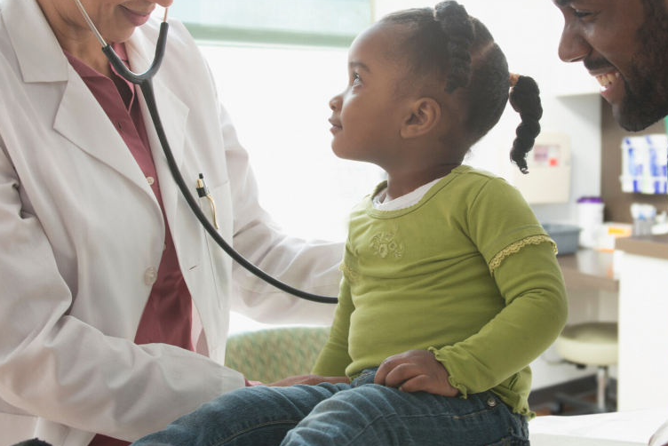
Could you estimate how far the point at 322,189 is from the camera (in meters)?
2.75

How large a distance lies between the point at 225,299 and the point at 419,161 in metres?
0.49

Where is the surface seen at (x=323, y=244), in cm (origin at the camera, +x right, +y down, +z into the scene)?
(-2, 5, 143)

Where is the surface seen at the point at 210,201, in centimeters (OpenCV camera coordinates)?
(-23, -4, 128)

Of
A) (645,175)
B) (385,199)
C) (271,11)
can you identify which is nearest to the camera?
(385,199)

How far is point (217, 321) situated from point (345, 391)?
0.46 meters

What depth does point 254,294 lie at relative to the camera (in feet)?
4.94

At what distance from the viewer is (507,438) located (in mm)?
967

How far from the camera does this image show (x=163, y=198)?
1.22m

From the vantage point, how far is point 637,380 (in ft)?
8.94

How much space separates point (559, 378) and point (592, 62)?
2875 millimetres

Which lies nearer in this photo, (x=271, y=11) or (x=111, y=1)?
(x=111, y=1)

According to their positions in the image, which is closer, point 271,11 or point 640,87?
point 640,87

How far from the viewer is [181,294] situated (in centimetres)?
127

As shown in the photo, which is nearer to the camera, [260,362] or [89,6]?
[89,6]

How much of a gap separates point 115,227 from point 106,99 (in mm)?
283

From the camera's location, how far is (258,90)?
8.56 ft

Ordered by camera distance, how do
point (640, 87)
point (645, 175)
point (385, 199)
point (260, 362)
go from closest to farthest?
1. point (640, 87)
2. point (385, 199)
3. point (260, 362)
4. point (645, 175)

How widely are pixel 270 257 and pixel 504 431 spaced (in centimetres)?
66

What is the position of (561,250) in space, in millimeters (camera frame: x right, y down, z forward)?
(1109, 136, 3291)

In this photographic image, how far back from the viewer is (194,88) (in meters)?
1.42

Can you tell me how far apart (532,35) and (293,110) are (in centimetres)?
143

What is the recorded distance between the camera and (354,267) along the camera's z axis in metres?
1.12
